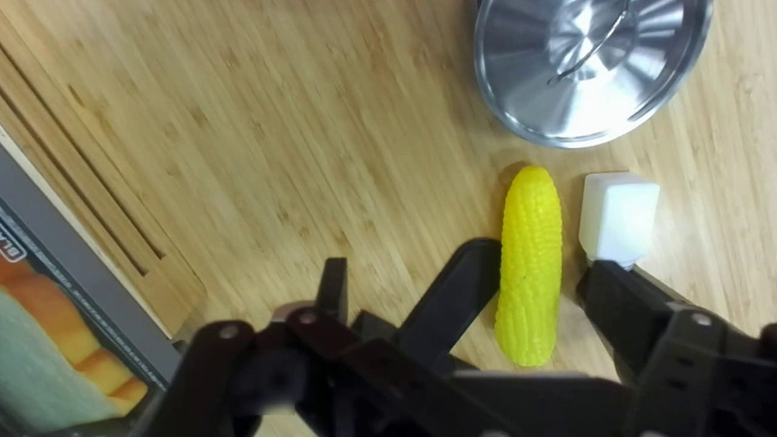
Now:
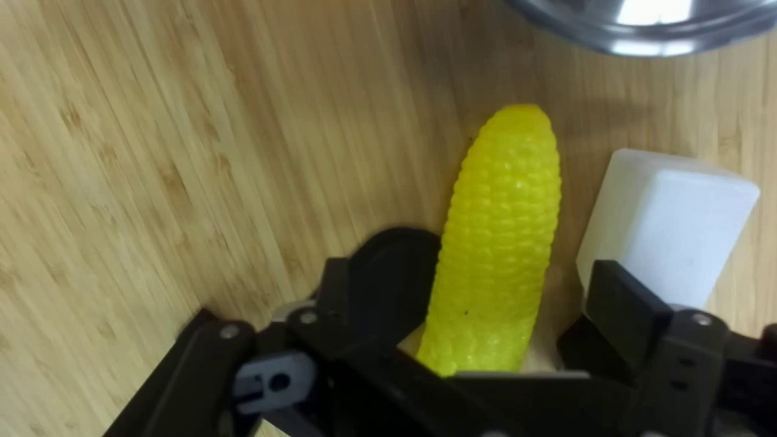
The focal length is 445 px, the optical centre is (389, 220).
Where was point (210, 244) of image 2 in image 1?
[365, 272]
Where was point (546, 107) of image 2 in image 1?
[544, 164]
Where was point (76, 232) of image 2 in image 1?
[285, 281]
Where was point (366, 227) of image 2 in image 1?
[454, 243]
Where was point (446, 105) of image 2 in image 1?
[489, 170]
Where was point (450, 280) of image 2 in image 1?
[512, 263]
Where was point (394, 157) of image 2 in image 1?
[465, 203]
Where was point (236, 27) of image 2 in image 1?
[372, 154]
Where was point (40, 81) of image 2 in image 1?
[266, 201]
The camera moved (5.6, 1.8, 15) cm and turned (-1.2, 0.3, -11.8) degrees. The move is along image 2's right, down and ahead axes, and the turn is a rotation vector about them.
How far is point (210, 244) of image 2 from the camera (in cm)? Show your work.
Same point in image 1: (365, 272)
Lens distortion: small
Corrected for the turn = (365, 272) rotated by (1.2, -0.3, 11.8) degrees = (354, 256)
Parallax in x = 354 - 210 = 144 px
Pixels from centre = 354 - 389 = -35 px
Depth = (focal length * move right - pixels from centre * move ahead) / parallax = (445 * 5.6 - (-35) * 15) / 144 = (2492 - (-525)) / 144 = 3017 / 144 = 21.0 cm
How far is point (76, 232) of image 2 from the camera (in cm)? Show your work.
Same point in image 1: (285, 281)
Lens distortion: small
Corrected for the turn = (285, 281) rotated by (1.2, -0.3, 11.8) degrees = (273, 249)
Parallax in x = 273 - 76 = 197 px
Pixels from centre = 273 - 389 = -116 px
Depth = (focal length * move right - pixels from centre * move ahead) / parallax = (445 * 5.6 - (-116) * 15) / 197 = (2492 - (-1740)) / 197 = 4232 / 197 = 21.5 cm
